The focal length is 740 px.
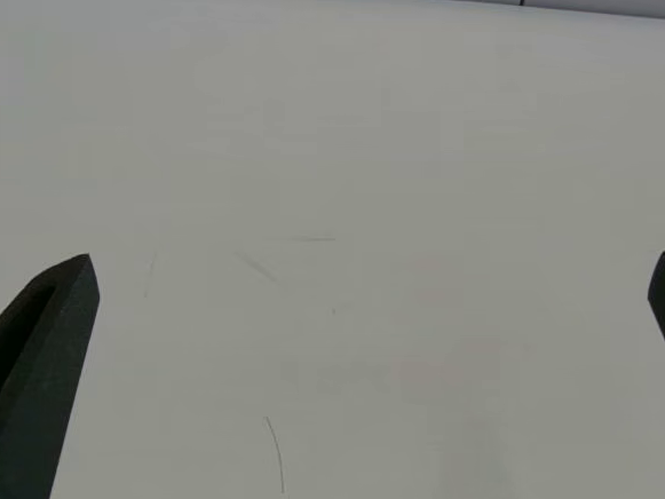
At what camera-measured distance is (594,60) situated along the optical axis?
21.13 inches

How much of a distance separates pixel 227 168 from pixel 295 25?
0.664ft

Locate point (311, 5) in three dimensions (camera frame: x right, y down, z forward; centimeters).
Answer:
(-1.6, -18.6, 57.9)

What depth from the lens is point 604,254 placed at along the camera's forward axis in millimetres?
346

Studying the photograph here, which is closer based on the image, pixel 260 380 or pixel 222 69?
pixel 260 380

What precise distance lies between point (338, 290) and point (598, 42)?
0.360 metres

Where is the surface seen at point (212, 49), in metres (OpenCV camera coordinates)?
(-0.080, -0.131, 0.500)

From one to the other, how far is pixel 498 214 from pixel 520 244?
0.081 feet

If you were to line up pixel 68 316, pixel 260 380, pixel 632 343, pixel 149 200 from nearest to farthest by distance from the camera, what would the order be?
pixel 68 316 → pixel 260 380 → pixel 632 343 → pixel 149 200

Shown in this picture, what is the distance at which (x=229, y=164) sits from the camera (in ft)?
1.267

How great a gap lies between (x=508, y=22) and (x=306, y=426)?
0.431 m

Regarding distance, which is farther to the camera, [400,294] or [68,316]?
[400,294]

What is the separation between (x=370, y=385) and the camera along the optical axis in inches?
10.63

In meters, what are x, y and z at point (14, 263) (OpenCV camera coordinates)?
(-0.134, 0.006, 0.311)

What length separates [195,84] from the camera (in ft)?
1.500

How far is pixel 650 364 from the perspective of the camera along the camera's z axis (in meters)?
0.289

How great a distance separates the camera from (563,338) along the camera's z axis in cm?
29.8

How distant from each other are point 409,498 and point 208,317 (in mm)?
109

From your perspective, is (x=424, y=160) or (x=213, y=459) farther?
(x=424, y=160)

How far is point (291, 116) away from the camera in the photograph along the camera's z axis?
43.3 cm

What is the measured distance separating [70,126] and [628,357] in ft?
0.999

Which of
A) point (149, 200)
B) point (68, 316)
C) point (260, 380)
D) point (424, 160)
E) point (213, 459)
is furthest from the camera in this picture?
point (424, 160)

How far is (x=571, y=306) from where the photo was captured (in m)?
0.314
